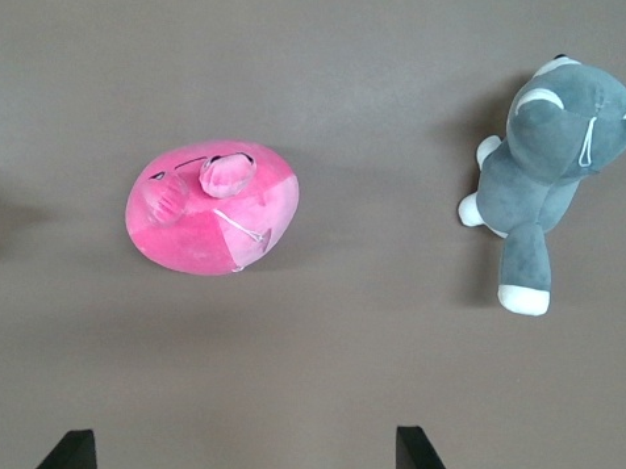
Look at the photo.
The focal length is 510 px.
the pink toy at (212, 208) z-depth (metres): 0.48
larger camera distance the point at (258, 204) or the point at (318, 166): point at (318, 166)
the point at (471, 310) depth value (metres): 0.67
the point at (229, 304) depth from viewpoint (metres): 0.65
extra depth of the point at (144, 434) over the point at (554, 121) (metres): 0.18
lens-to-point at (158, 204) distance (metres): 0.43
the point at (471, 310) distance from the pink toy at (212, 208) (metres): 0.38
